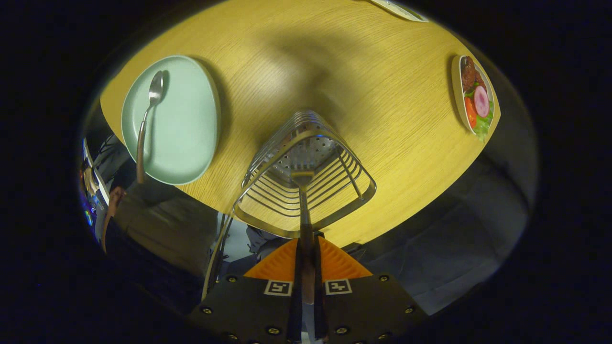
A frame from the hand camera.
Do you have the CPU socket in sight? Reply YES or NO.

NO

Which object has the greater depth, pixel (262, 82) or pixel (239, 175)?

pixel (239, 175)

Compute the depth of the plate at (186, 128) in camera coordinates. Measure in centimeters.

15.0 cm

Taking depth into account, what's the distance between the worktop at (382, 119) and pixel (338, 264)? Measure in centimeters.

18.5 cm

For this image, determine the depth of pixel (375, 252). Measure in centimeters.

54.0 cm

